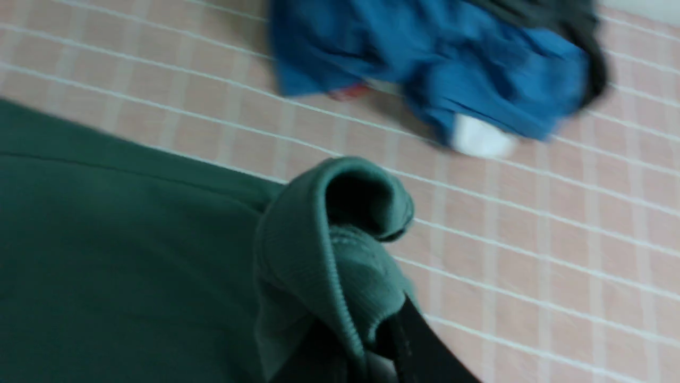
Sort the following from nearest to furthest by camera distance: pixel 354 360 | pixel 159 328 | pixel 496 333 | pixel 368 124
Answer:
pixel 354 360
pixel 159 328
pixel 496 333
pixel 368 124

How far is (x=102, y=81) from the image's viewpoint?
42.5 centimetres

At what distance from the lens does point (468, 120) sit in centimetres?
43.2

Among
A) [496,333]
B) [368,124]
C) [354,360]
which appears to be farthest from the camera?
[368,124]

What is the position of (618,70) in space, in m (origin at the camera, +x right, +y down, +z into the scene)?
(0.289, -0.140, 0.523)

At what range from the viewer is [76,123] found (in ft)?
1.319

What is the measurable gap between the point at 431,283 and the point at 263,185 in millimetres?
165

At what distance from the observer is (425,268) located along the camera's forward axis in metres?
0.415

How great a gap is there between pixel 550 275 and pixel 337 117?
0.239 metres

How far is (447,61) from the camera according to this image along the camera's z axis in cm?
40.6

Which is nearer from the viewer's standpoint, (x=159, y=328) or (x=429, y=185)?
(x=159, y=328)

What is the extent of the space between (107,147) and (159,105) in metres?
0.061

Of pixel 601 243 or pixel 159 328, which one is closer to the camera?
pixel 159 328

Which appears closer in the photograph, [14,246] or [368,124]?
[14,246]

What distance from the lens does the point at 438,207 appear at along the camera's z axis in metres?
0.436

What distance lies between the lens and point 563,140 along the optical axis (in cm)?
48.1

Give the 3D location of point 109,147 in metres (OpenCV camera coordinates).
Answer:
(-0.194, -0.043, 0.392)

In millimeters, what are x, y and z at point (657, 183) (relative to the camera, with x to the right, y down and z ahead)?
(307, -17, 482)

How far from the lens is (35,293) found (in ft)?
1.094

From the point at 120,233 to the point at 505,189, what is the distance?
1.083 ft

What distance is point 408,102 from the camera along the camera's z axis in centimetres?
45.0

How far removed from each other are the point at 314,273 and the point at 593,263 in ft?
1.376

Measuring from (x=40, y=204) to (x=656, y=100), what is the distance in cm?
58.8
